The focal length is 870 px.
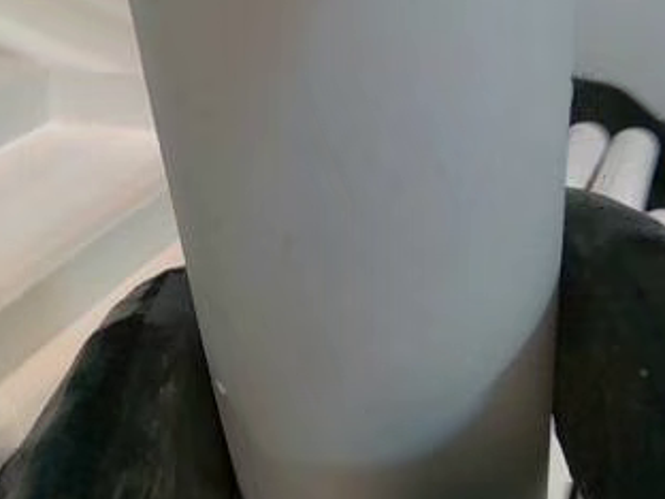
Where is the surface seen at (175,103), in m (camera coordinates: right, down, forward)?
(-0.011, -0.011, 0.062)

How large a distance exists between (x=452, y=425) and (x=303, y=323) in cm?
1.6

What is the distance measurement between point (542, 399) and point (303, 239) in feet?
0.10

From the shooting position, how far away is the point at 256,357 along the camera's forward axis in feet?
0.23

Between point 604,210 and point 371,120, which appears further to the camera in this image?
point 604,210

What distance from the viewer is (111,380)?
6.9cm

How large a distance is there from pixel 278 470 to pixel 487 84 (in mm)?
38

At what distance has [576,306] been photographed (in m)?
0.07

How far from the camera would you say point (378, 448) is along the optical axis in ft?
0.23

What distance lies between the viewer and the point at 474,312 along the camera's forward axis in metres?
0.07

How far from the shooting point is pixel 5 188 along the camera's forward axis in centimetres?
41.1

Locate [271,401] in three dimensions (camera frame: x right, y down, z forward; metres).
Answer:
(-0.005, 0.012, 0.071)

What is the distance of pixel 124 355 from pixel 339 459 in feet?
0.06

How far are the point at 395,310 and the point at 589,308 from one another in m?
0.02

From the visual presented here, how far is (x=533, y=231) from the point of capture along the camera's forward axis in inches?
2.68

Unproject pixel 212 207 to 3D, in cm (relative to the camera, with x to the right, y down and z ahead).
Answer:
(-0.9, -0.3, 6.4)

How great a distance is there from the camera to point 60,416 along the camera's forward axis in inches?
2.64

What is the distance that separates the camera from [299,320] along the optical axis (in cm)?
6.6
